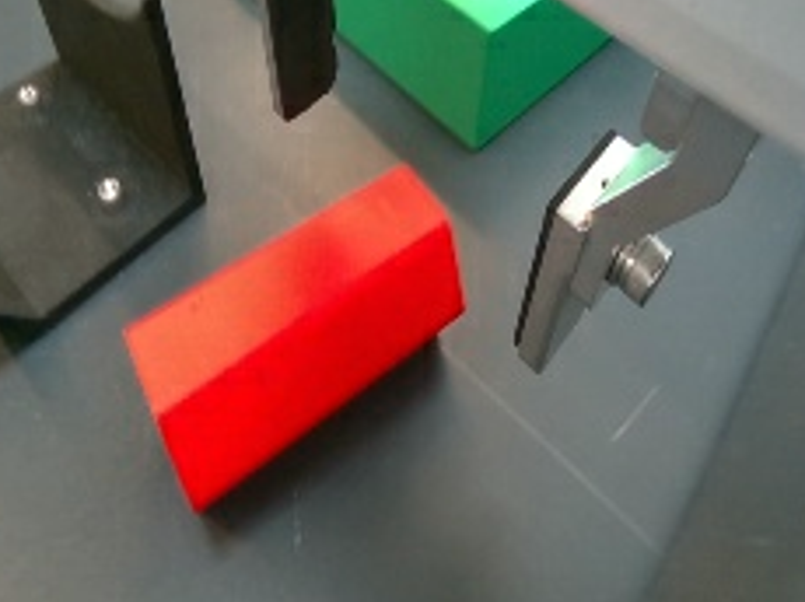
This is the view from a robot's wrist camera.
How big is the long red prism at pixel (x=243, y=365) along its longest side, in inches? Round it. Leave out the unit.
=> 4
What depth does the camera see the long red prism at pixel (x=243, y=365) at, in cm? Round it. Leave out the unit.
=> 15
